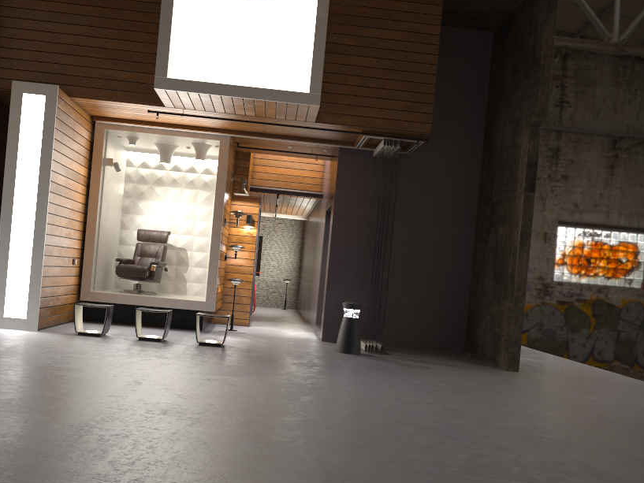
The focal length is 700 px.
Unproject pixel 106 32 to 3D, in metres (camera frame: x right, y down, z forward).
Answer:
(-2.85, -2.75, 9.35)

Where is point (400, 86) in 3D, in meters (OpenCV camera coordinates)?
(1.06, -2.10, 9.62)

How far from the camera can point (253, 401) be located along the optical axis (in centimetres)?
528

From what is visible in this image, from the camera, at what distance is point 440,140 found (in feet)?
36.3

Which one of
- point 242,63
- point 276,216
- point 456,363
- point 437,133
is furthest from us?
point 276,216

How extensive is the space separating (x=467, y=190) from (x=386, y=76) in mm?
2473

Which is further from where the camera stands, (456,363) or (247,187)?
(247,187)

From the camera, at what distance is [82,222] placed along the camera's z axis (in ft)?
34.0

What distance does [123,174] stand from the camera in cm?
1205

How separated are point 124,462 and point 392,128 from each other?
7.02 m

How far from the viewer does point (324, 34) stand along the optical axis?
28.3 ft

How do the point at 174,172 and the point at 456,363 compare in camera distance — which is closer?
the point at 456,363

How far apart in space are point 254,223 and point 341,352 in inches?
151

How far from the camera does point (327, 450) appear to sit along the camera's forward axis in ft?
13.1

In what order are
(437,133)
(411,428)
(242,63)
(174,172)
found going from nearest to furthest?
(411,428), (242,63), (437,133), (174,172)

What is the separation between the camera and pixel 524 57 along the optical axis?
9.62m

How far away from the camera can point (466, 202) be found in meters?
11.1

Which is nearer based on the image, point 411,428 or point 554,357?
point 411,428

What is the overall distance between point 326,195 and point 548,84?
4722mm

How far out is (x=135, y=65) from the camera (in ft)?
30.7

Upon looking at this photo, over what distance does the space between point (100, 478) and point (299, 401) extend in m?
2.53

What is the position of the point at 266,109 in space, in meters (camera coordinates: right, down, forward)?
(-0.71, -1.68, 9.03)

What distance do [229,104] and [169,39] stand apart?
3.43ft
